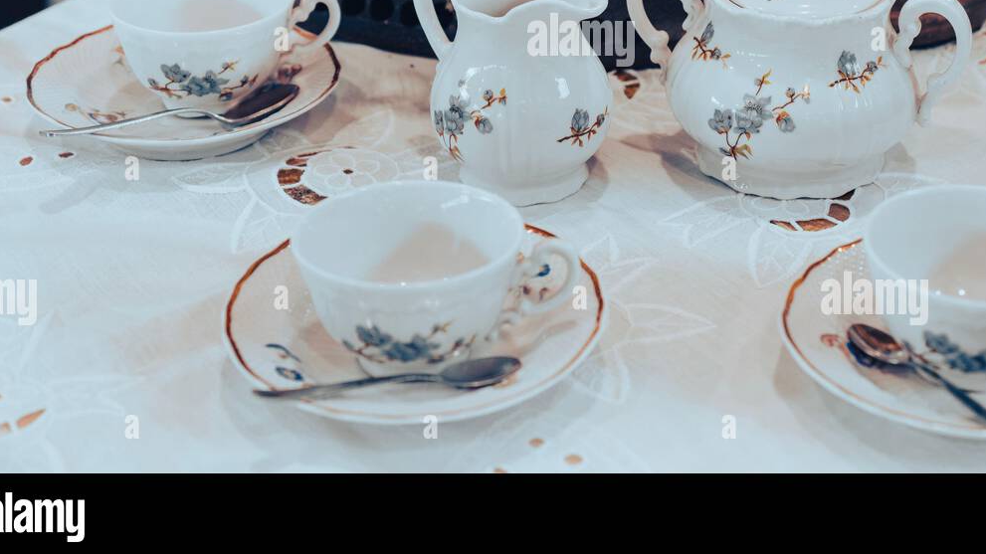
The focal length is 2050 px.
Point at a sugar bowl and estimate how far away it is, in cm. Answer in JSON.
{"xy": [795, 63], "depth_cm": 88.6}
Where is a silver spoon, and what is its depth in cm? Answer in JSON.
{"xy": [446, 376], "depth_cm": 75.7}
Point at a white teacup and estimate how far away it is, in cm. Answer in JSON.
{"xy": [424, 271], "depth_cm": 81.5}
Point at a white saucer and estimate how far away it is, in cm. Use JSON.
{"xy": [934, 408], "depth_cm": 75.0}
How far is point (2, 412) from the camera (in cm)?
77.0
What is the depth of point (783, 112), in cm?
88.5
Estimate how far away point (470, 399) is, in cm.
75.0
